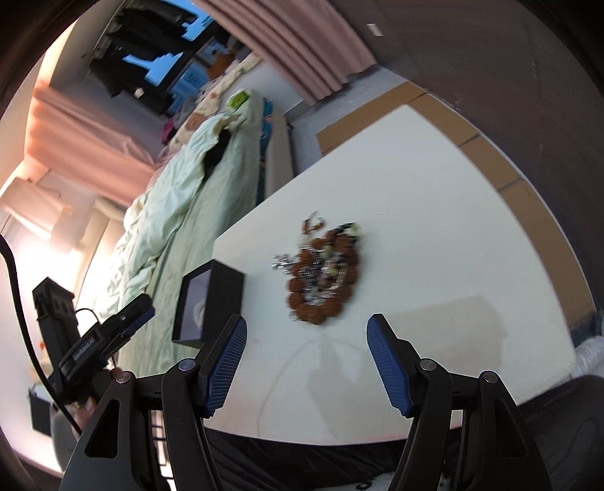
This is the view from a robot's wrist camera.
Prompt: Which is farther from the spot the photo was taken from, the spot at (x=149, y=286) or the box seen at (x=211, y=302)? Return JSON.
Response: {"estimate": "spot at (x=149, y=286)"}

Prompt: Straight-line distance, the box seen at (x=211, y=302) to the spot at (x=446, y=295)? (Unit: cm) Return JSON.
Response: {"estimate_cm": 26}

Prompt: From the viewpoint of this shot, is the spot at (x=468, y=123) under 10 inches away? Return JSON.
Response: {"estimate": false}

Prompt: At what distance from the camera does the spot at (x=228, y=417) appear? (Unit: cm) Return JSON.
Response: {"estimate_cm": 24}

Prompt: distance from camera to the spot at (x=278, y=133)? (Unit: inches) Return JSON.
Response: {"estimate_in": 46}

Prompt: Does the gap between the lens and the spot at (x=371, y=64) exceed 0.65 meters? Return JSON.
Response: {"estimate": true}

